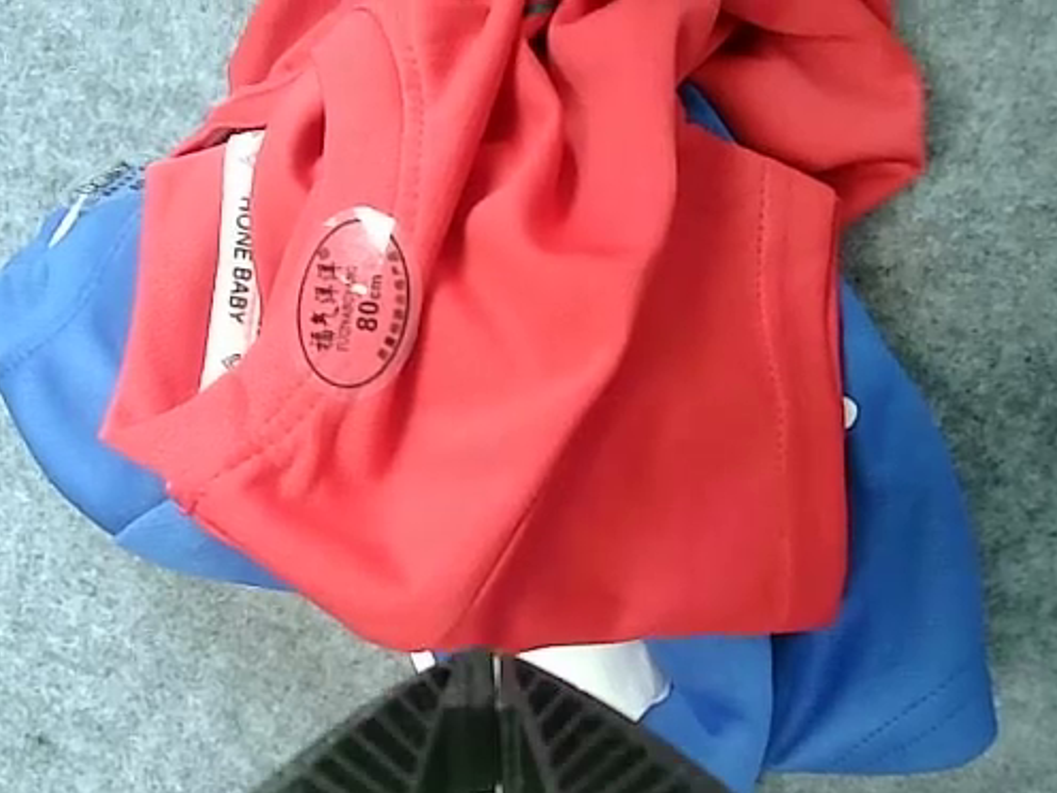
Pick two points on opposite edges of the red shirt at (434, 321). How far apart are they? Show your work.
Actual span: about 15.3 cm
Edge pixels: (133, 321), (836, 321)
Apparent span = 836 - 133 = 703 px
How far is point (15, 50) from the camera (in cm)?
31.1
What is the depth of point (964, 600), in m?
0.222
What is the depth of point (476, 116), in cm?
19.4
